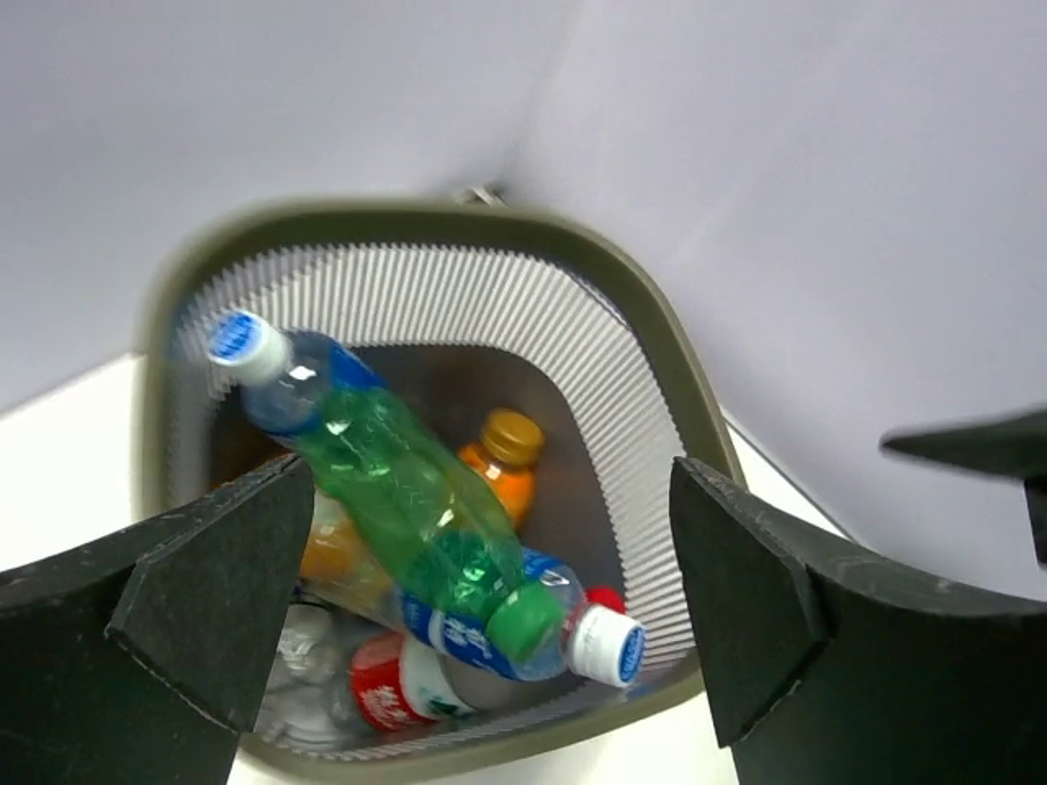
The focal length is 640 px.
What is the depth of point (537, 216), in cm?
33.9
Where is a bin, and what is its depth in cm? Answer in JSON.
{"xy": [481, 306], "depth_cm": 38.7}
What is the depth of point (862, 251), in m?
0.592
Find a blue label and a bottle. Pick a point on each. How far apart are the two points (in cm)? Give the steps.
Blue label: at (234, 336), depth ≈ 29.8 cm
Bottle: at (427, 515), depth ≈ 30.9 cm
Offset in the image plane ≈ 12.3 cm
Depth offset = 30.9 − 29.8 = 1.1 cm
Total distance = √(offset in the image plane² + depth offset²) = √(12.3² + 1.1²) = 12.3 cm
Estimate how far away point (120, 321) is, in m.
0.510
